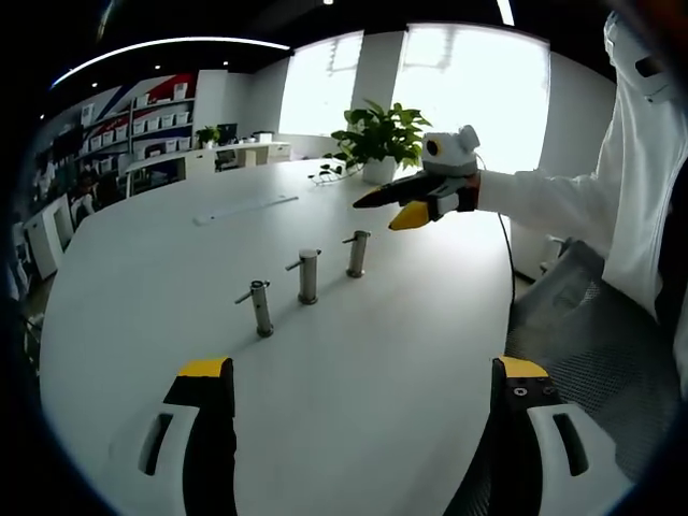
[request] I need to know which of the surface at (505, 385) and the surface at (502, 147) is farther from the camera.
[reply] surface at (502, 147)
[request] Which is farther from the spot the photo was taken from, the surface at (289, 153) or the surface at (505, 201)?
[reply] surface at (289, 153)
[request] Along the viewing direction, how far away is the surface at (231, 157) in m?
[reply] 3.41
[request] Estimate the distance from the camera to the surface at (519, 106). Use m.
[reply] 1.44
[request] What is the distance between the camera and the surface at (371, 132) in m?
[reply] 0.77
